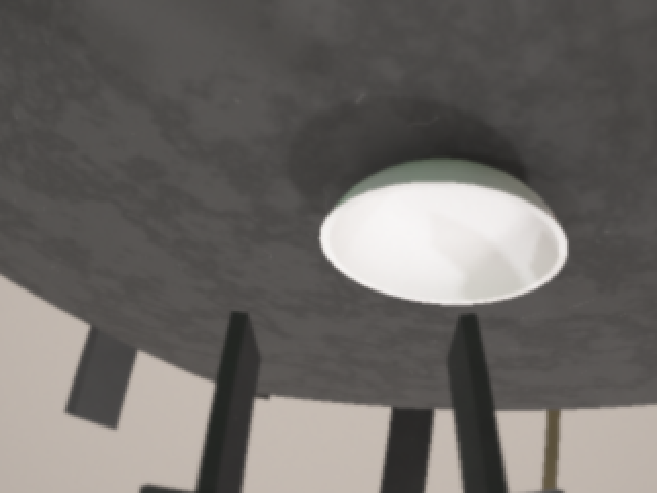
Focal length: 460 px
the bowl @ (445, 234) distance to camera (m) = 0.198
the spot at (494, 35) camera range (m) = 0.110
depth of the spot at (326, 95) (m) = 0.144
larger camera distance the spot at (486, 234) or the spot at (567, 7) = spot at (486, 234)
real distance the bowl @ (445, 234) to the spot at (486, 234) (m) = 0.018
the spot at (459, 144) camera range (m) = 0.152
